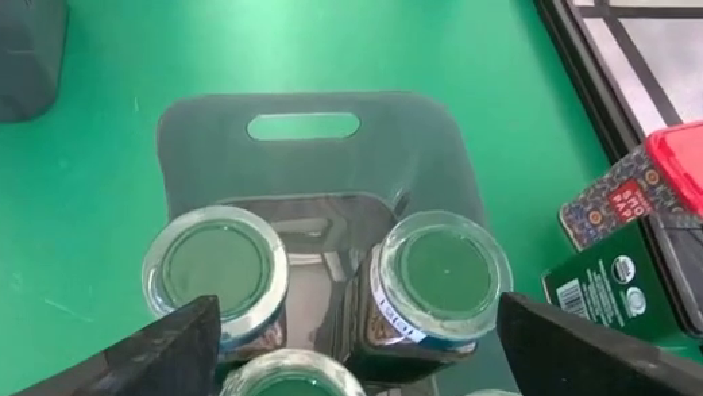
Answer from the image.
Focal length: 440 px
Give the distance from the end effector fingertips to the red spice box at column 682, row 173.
Roughly 20.7 centimeters.
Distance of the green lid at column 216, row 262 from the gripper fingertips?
Roughly 4.9 centimeters.
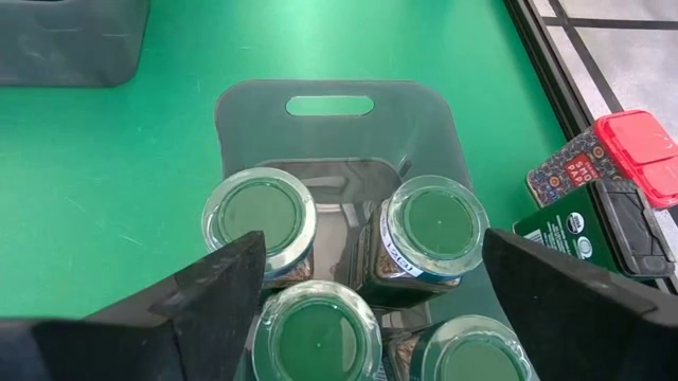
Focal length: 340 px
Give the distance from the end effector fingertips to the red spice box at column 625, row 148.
Roughly 20.9 centimeters.
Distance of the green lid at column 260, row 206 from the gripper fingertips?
Roughly 5.0 centimeters.
